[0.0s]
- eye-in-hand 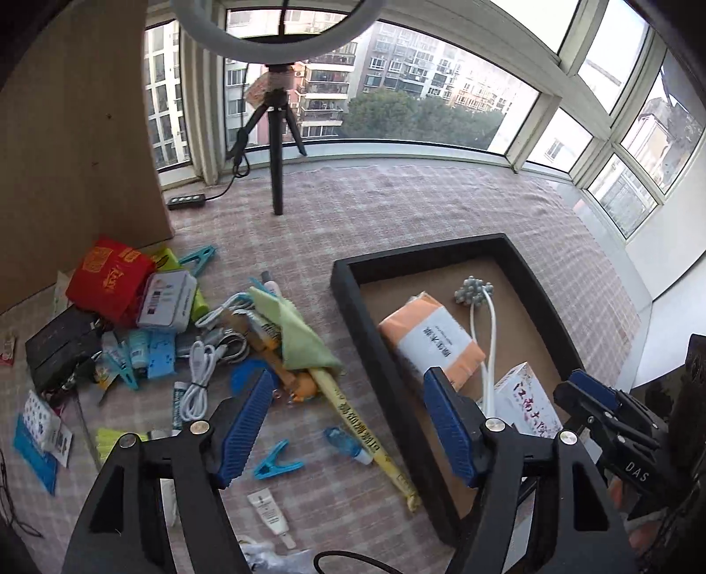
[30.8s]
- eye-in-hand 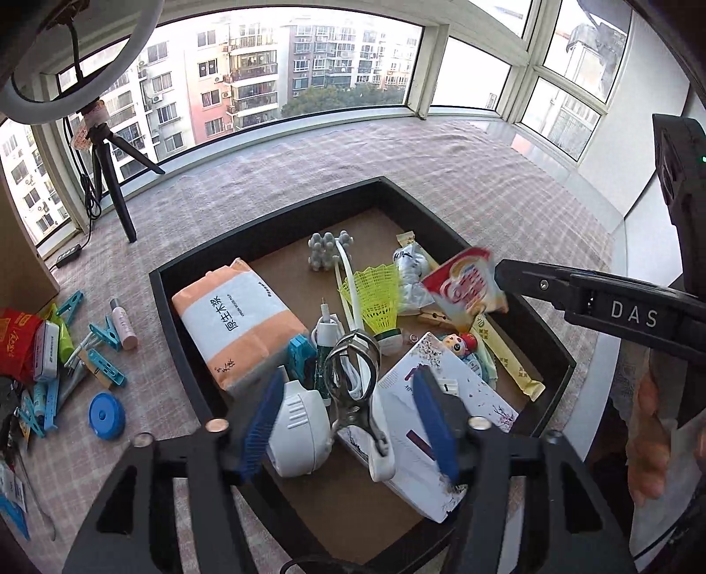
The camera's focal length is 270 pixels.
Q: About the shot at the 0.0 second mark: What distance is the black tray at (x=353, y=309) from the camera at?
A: 0.288 m
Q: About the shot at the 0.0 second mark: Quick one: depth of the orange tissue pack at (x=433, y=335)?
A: 0.274 m
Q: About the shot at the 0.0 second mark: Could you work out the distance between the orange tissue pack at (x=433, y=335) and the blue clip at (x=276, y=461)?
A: 0.206 m
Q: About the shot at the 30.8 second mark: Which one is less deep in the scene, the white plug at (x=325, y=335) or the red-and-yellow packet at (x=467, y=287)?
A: the red-and-yellow packet
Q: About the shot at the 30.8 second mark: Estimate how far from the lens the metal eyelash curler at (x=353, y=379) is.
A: 0.166 m
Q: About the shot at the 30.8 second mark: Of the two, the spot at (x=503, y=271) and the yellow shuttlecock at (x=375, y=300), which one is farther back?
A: the yellow shuttlecock at (x=375, y=300)
